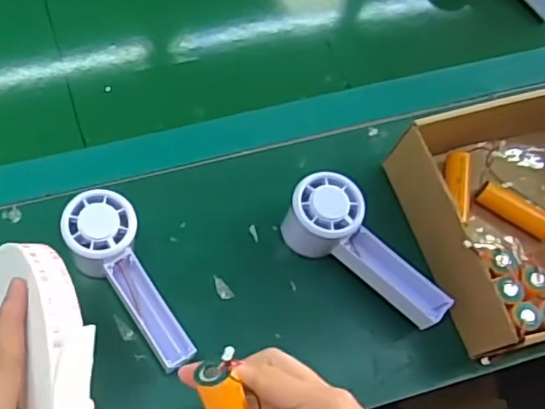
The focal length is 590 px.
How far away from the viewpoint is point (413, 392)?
19.74 inches

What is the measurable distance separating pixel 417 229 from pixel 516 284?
0.099 m

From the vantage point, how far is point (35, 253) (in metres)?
0.305

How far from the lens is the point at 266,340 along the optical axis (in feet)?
1.612

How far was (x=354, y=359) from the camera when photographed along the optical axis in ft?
1.637

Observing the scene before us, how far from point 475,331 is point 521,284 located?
0.053 m

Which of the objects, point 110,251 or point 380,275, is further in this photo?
point 380,275

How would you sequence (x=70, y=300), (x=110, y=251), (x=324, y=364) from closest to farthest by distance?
1. (x=70, y=300)
2. (x=110, y=251)
3. (x=324, y=364)

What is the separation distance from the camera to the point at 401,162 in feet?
1.794

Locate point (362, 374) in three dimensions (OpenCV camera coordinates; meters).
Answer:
(0.070, 0.141, 0.496)

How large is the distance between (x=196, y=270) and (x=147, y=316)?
0.069m

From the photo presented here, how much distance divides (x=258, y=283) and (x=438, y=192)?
161 mm

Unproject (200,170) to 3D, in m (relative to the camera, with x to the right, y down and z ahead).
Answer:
(-0.067, -0.029, 0.530)

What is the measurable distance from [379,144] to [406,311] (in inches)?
6.76

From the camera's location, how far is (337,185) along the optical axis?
49.9 cm

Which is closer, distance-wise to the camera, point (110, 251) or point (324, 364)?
point (110, 251)

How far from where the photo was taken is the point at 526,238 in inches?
22.34

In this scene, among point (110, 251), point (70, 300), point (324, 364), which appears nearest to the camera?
point (70, 300)

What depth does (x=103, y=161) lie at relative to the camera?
52.3cm

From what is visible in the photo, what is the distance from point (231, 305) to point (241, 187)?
108mm

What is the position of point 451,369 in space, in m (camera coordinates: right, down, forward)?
(0.144, 0.140, 0.519)

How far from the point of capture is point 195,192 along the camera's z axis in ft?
1.729

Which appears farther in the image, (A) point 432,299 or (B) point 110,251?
(A) point 432,299
